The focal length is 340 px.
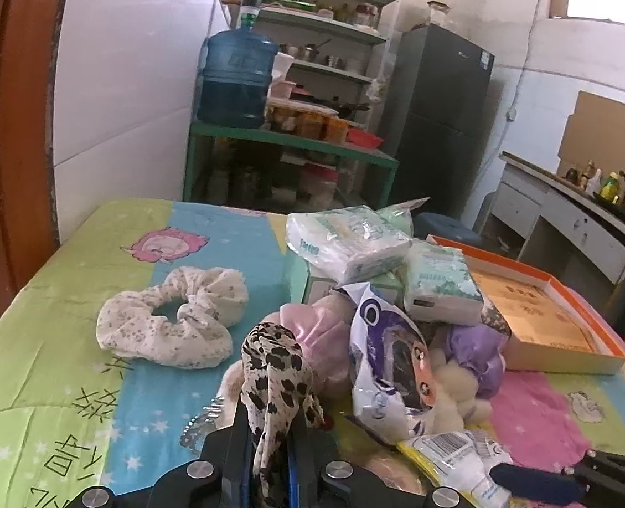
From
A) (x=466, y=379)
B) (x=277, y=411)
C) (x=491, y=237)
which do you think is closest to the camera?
(x=277, y=411)

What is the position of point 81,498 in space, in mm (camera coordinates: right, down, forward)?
(-52, 54, 49)

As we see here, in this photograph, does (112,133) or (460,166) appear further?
(460,166)

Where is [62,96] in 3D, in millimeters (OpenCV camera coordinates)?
(-247, -180, 257)

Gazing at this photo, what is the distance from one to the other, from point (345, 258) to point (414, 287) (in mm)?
52

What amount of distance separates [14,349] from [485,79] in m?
2.671

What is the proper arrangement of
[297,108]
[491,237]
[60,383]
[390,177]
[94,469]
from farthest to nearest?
[491,237], [390,177], [297,108], [60,383], [94,469]

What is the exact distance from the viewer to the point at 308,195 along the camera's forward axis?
191.6 cm

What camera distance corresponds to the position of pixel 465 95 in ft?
6.718

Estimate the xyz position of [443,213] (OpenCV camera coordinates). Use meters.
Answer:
(1.013, -0.338, 2.508)

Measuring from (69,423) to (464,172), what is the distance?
8.734 feet

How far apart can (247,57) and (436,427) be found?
1283 millimetres

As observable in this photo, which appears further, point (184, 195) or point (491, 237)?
point (491, 237)

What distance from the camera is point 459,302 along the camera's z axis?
203 millimetres

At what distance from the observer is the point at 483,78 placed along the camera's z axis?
1.971 m

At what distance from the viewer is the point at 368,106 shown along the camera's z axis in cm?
217.7

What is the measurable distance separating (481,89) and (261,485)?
8.611 ft

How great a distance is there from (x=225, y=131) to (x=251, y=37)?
38.4cm

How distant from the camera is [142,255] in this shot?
301 mm

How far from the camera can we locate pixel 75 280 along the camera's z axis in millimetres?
243

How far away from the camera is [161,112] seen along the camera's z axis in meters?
0.687

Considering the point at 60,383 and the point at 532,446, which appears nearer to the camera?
the point at 60,383

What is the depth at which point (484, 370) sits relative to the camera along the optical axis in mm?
197
